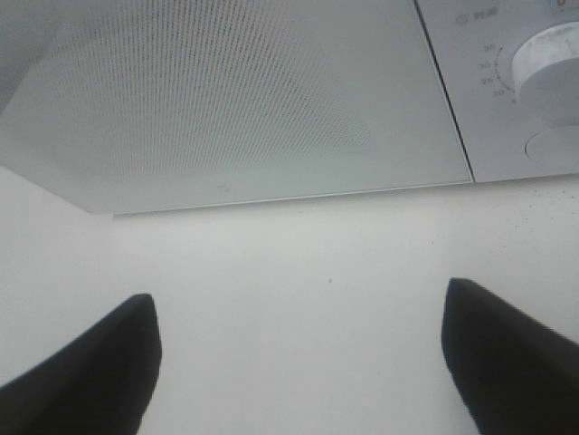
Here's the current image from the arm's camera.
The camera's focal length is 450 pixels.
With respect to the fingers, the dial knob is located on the right.
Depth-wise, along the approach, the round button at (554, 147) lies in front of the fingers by 0.112 m.
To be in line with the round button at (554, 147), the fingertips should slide 0.130 m right.
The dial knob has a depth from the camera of 0.178 m.
